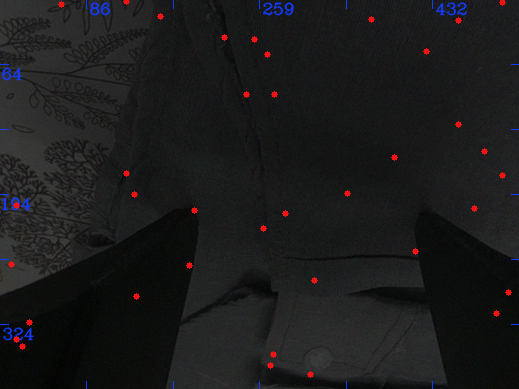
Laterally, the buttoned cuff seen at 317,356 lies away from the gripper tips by 5 millimeters right.
